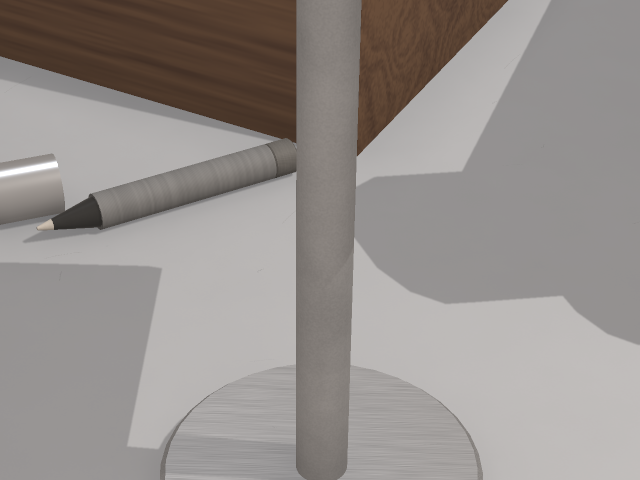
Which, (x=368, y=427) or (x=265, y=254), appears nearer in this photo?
(x=368, y=427)

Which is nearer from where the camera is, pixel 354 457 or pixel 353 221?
pixel 353 221

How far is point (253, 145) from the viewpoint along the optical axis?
685 mm

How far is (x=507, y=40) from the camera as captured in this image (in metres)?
0.776

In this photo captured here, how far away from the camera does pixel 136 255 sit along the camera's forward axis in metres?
0.611

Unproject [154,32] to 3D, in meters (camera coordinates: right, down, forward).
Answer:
(-0.081, -0.101, 0.694)

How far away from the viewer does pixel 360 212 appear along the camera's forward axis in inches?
25.19

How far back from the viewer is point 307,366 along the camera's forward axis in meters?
0.463

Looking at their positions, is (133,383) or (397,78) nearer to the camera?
(133,383)

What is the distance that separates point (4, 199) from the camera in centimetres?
61.3

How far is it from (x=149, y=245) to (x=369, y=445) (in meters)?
0.160

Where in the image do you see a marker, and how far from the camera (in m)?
(178,187), 0.631 m

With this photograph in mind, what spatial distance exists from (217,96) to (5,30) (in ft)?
0.425

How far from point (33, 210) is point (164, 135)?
0.094 m

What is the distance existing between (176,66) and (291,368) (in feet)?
0.709

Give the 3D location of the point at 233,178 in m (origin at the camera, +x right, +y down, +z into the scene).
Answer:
(-0.039, -0.028, 0.642)

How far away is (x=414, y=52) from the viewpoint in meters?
0.706

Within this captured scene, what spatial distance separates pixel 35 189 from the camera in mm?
617
